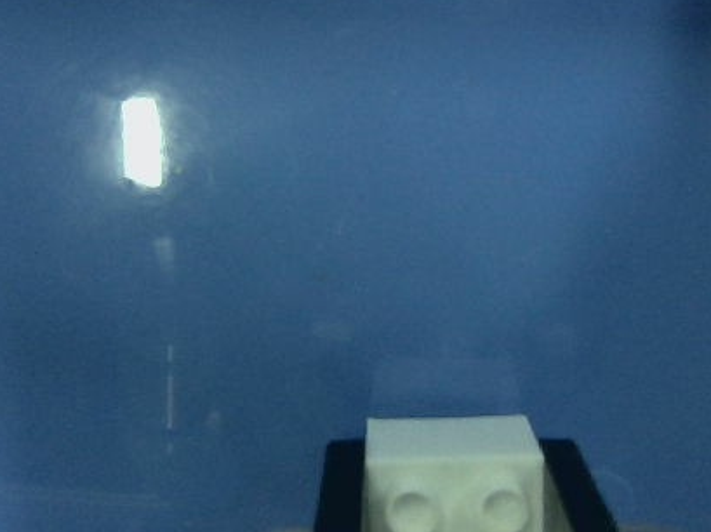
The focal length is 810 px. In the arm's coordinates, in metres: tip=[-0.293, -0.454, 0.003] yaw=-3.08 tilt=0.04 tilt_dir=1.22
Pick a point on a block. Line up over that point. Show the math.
Block: at (454, 485)
Spot straight below the gripper: (449, 490)
Offset right in the image ≈ 0.000 m
Offset up in the image ≈ 0.010 m
Image right, in the arm's axes = (cos(yaw), sin(yaw)) = (cos(-3.08), sin(-3.08)) = (-0.998, -0.062)
Image up, in the arm's axes = (-sin(yaw), cos(yaw)) = (0.062, -0.998)
Move = offset right × image right + offset up × image up = 0.000 × (-0.998, -0.062) + 0.010 × (0.062, -0.998) = (0.001, -0.010) m
Goal = tip + move = (-0.293, -0.454) + (0.001, -0.010) = (-0.292, -0.464) m
Distance to move = √(0.001² + (-0.010)²) = 0.010 m
Lined up before the move (within 0.02 m)? 0.010 < 0.02, so yes
